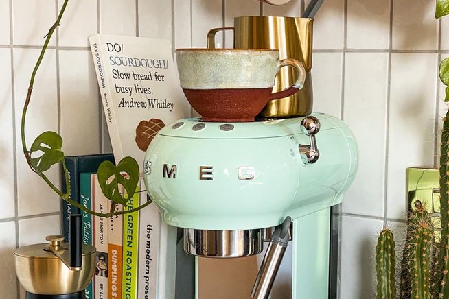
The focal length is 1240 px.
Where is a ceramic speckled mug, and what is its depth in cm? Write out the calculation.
Location: (232, 81)
Edge pixels: (180, 82), (303, 81)
Size in the image = √((303 − 180)² + (82 − 81)²) = 123 px
Physical size ≈ 12.1 cm
Depth = focal length × physical size / size in the image = 1240 × 12.1 / 123 = 122.0 cm
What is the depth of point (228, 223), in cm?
122.1
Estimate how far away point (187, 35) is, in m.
1.598
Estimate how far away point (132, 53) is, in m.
1.505
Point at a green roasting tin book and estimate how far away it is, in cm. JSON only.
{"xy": [129, 295], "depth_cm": 143.6}
